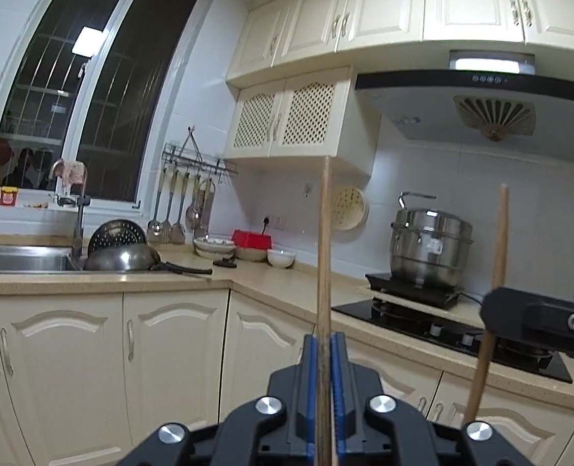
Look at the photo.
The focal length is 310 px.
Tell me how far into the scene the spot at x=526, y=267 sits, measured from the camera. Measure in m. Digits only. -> 0.956
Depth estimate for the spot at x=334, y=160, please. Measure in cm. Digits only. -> 127.4
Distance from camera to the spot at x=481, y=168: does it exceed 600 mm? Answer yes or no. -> Yes.
